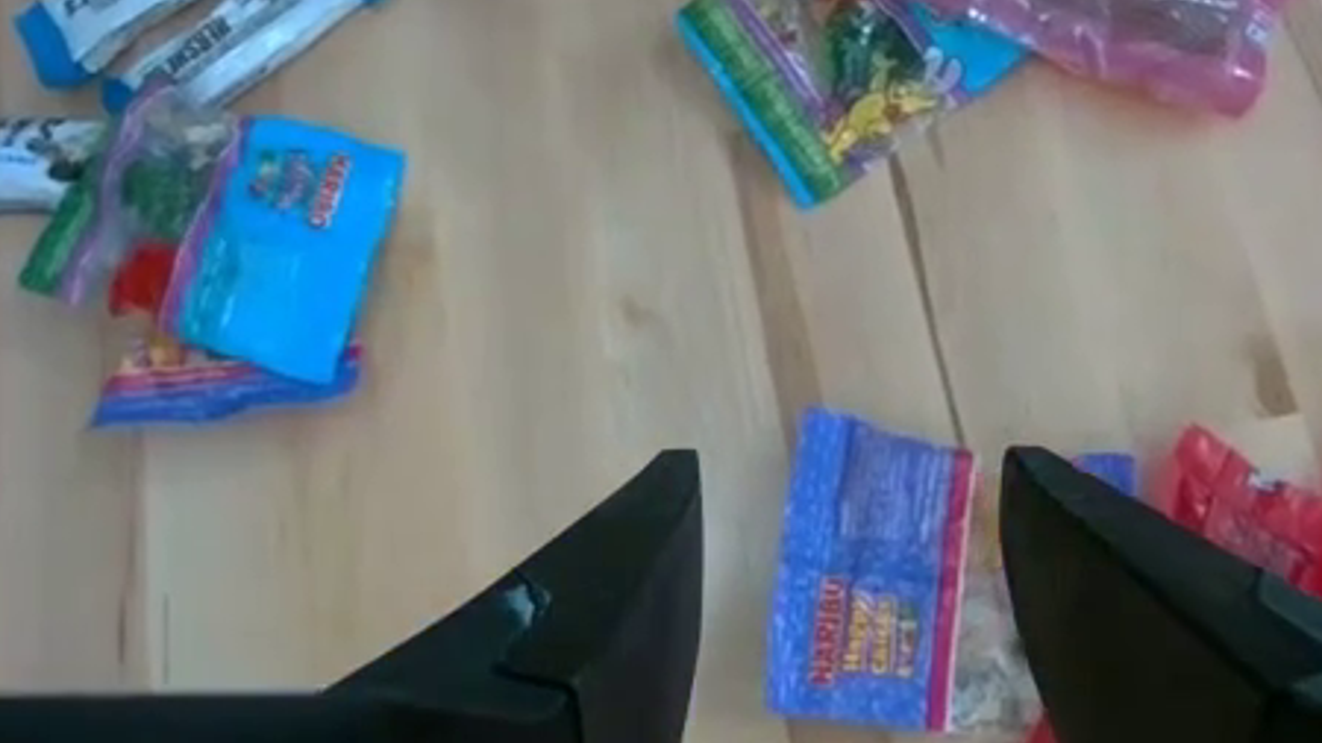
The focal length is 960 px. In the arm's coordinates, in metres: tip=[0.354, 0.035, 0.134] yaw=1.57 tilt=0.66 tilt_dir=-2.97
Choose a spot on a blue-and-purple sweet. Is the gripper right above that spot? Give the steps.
Blue-and-purple sweet: pixel (876, 562)
Spot straight below the gripper: (900, 568)
Error right in the image ≈ -0.006 m
Error up in the image ≈ 0.001 m
Image right, in the arm's axes = (cos(yaw), sin(yaw)) = (cos(1.57), sin(1.57)) = (0.001, 1.000)
Image up, in the arm's axes = (-sin(yaw), cos(yaw)) = (-1.000, 0.001)
Move = error right * image right + error up * image up = -0.006 * (0.001, 1.000) + 0.001 * (-1.000, 0.001) = (-0.001, -0.006) m
New position = tip + move = (0.354, 0.035) + (-0.001, -0.006) = (0.353, 0.029) m
Length of the move = sqrt((-0.001)^2 + (-0.006)^2) = 0.006 m
Lined up (within 0.02 m)? 0.006 < 0.02, so yes
